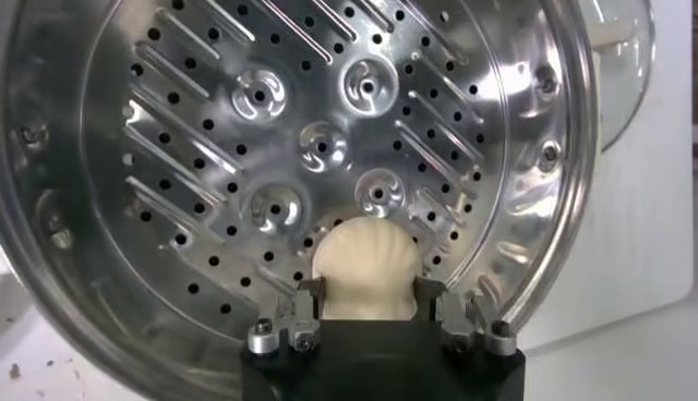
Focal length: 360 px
Quick one: depth of the point at [400, 156]? Roughly is fine.

Maybe 25 centimeters.

Which is the more faraway one, the perforated tray at [317, 165] or the point at [33, 243]?

The farther one is the perforated tray at [317, 165].

Now determine: the point at [289, 55] or the point at [62, 306], which is farther from the camera?

Looks like the point at [289, 55].

What distance separates the point at [11, 229] from the camera? Roughly is fine.

Estimated at 17 centimeters.

Measure the straight-line distance from the point at [420, 40] to the perforated tray at [317, 165]. Roughly is fine.

Straight line: 11 centimeters.

